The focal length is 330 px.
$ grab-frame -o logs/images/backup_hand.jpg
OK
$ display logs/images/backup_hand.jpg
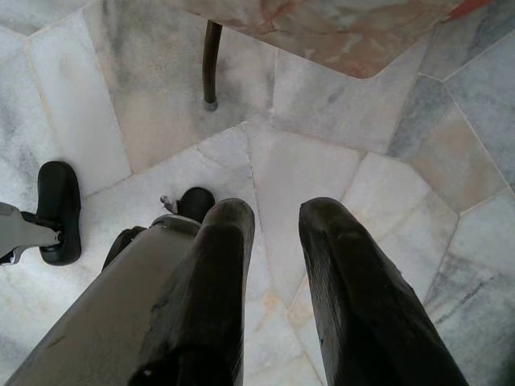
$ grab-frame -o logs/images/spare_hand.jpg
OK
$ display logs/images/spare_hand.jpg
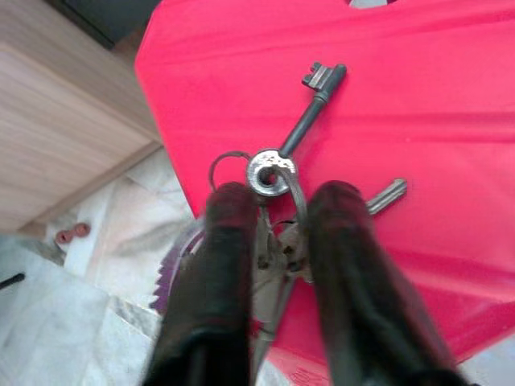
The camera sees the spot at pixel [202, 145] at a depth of 16.2 centimeters.
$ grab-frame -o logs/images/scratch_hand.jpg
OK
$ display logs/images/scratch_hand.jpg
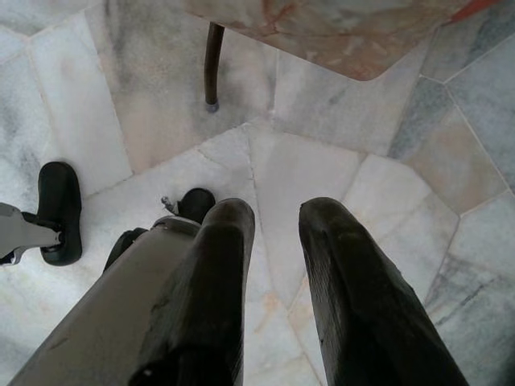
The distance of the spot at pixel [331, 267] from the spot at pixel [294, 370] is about 73.9 centimeters.
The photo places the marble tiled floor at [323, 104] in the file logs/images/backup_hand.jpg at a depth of 65.1 centimeters.
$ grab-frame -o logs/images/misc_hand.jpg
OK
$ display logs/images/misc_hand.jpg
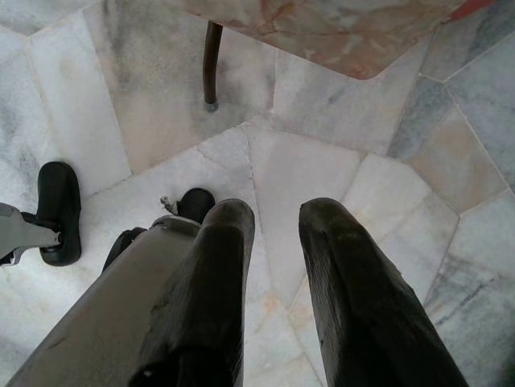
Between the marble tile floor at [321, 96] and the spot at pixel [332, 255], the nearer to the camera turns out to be the spot at pixel [332, 255].
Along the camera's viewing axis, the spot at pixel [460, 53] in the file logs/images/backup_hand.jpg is 65.7 centimeters out.
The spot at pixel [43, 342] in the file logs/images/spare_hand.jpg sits 83.5 centimeters from the camera.
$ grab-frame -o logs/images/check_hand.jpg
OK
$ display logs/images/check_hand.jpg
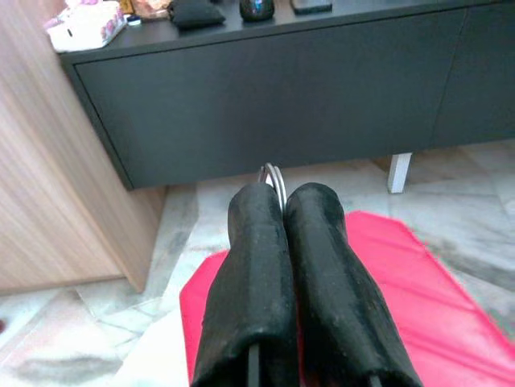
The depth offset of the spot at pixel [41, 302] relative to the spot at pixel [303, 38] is 23.2 centimeters.
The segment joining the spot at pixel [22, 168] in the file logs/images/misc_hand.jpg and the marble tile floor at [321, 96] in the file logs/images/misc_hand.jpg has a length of 60.9 centimeters.
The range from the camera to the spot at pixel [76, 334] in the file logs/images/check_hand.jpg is 77.8 centimeters.
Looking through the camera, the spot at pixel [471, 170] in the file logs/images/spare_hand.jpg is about 9.7 centimeters away.
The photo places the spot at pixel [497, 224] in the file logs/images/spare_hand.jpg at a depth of 9.0 centimeters.
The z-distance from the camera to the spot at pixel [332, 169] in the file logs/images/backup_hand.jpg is 66.4 centimeters.
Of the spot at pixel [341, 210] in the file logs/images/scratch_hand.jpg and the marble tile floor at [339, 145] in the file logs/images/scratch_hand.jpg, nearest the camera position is the spot at pixel [341, 210] in the file logs/images/scratch_hand.jpg.
